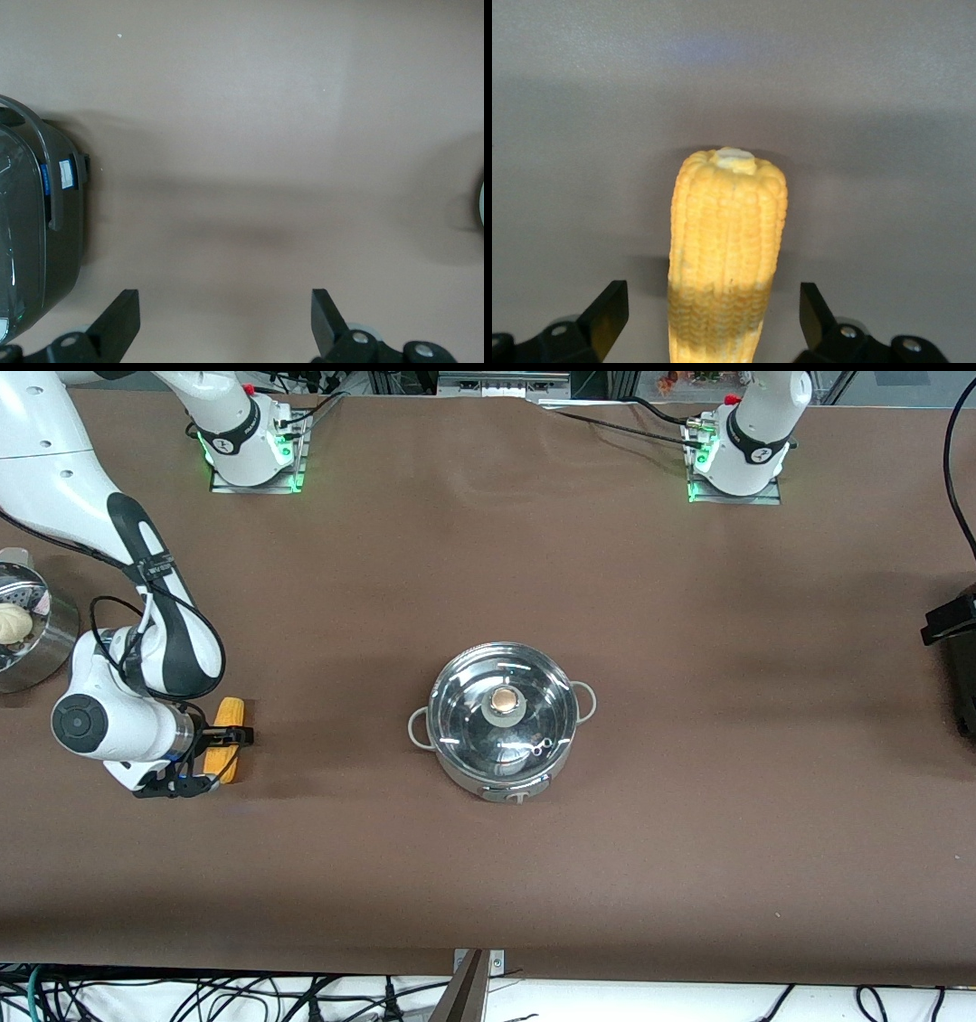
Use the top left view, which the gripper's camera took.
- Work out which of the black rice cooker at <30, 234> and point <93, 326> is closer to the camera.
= point <93, 326>
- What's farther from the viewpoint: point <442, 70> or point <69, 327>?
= point <69, 327>
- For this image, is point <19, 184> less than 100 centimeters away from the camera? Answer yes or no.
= Yes
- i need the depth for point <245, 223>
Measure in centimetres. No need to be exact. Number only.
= 57
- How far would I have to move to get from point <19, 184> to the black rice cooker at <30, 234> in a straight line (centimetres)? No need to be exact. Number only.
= 7
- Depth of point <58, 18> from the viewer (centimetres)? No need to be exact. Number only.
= 52
